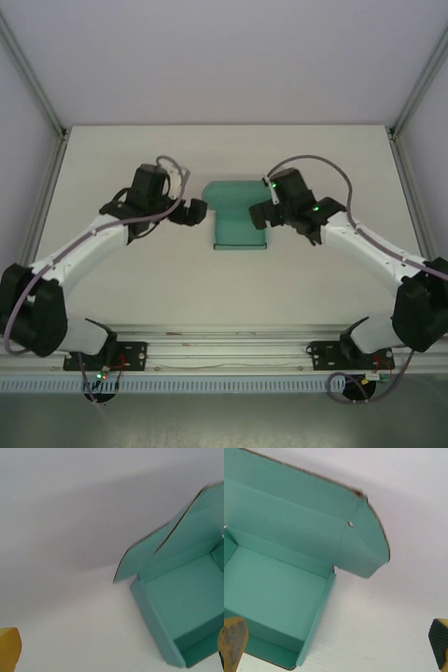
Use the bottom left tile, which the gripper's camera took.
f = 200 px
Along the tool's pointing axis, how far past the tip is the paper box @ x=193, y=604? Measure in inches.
Roughly 6.0 inches ahead of the tips.
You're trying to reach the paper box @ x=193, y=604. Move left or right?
That's right.
